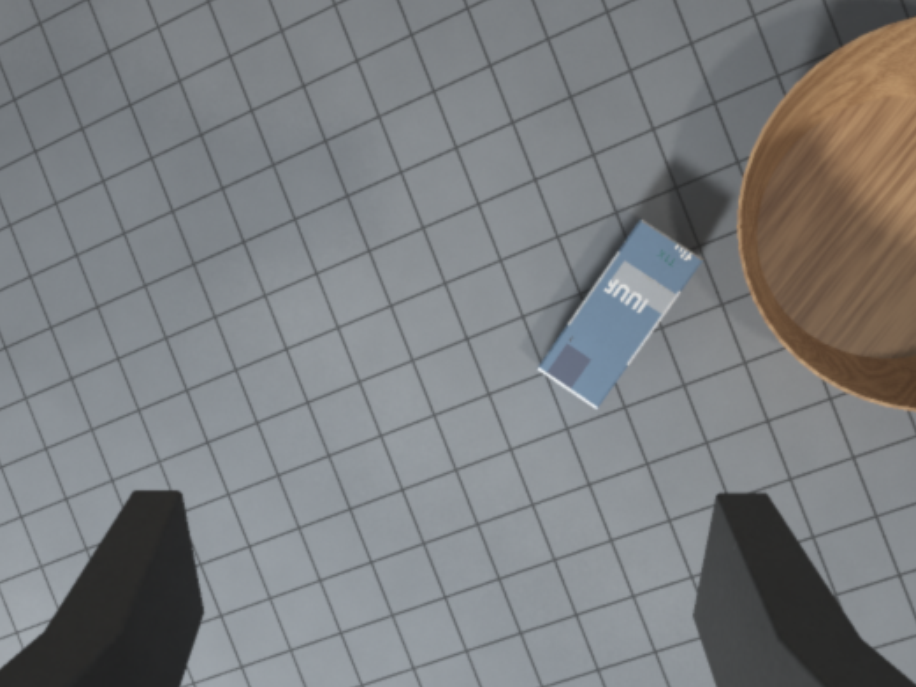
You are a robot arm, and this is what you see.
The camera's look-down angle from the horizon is 83 degrees.
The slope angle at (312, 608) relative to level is 0 degrees.
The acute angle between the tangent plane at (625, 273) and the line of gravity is 90 degrees.
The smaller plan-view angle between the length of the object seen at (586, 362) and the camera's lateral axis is 56 degrees.
